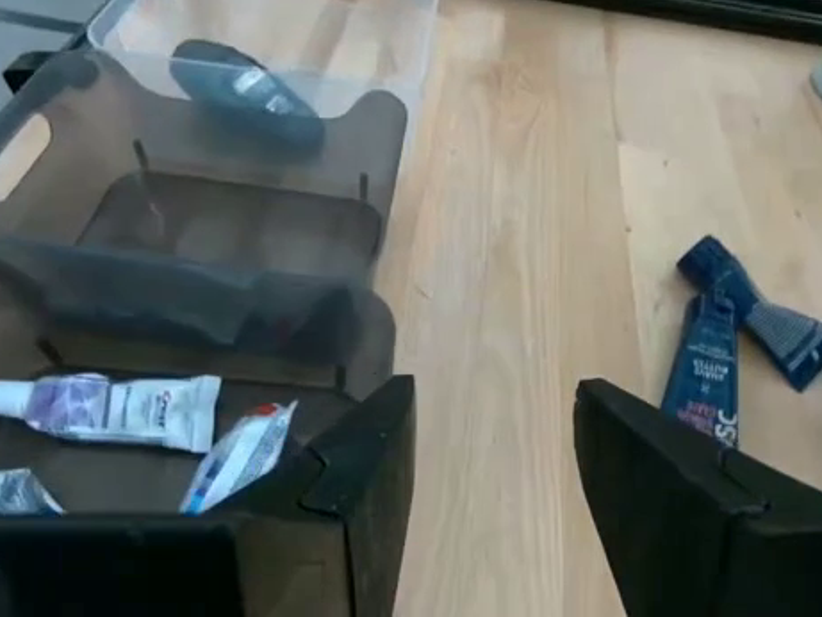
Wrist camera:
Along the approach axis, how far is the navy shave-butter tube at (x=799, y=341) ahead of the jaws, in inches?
8.1
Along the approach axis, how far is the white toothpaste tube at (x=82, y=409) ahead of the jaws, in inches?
5.1
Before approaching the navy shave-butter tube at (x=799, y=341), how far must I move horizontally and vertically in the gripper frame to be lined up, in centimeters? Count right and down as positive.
19.9, 8.3
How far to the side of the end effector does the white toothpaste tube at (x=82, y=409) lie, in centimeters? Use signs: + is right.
-17.1
